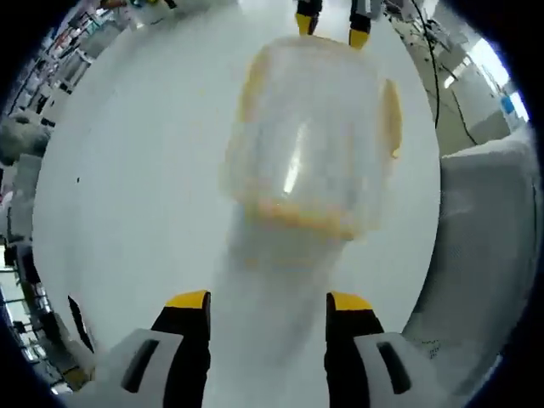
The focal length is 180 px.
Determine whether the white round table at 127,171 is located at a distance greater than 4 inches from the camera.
Yep
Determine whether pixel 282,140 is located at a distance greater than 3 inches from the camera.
Yep
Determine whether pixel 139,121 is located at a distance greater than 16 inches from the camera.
Nope
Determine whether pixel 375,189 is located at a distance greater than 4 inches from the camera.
Yep
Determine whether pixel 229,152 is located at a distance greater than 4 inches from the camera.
Yep
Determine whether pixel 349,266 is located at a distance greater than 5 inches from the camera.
Yep
